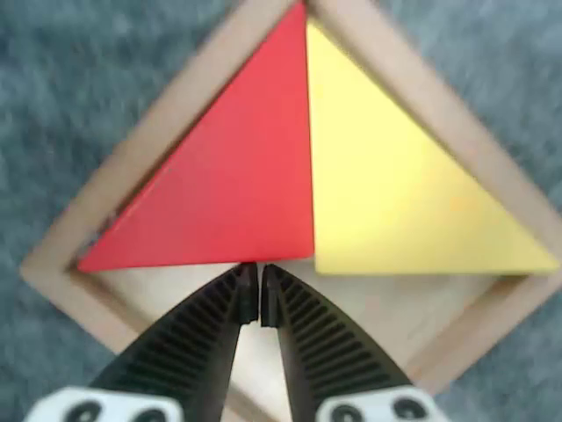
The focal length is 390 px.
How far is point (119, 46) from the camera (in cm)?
11.3
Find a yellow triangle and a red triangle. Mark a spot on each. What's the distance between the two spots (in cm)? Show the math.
Yellow triangle: at (400, 210), depth: about 11.6 cm
Red triangle: at (229, 200), depth: about 11.6 cm
Offset in the image plane: about 5.0 cm
Depth offset = 11.6 - 11.6 = 0.0 cm
Total distance = sqrt(offset in the image plane^2 + depth offset^2) = sqrt(5.0^2 + 0.0^2) = 5.0 cm
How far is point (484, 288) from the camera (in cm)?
12.9
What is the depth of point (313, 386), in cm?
8.2
